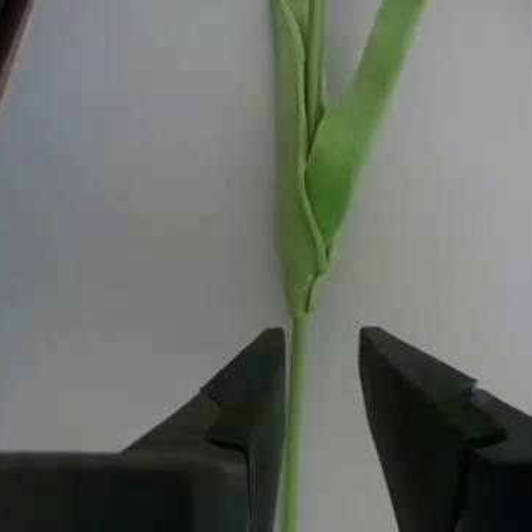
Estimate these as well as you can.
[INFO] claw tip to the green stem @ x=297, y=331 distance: 0.046m
